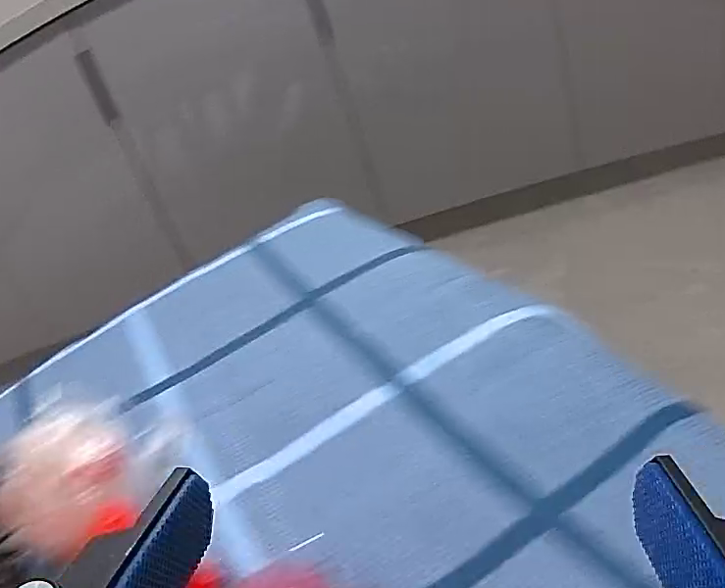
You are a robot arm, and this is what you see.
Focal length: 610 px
Question: From this vantage point, how far off is the pale crinkled bag located at x=60, y=467, in centimeters? Digits only.
Answer: 20.0

Question: Range to the spot at x=453, y=251, in centimeters? Digits only.
Answer: 125.7

Question: what depth is the spot at x=630, y=392 at
Use centimeters. Digits only.
Answer: 24.7

Question: Give the depth of the spot at x=645, y=213 relative to the camera. Use centimeters. Digits only.
Answer: 115.5

Question: From where the camera stands, is the spot at x=171, y=157 or the spot at x=137, y=540 closer?
Answer: spot at x=137, y=540

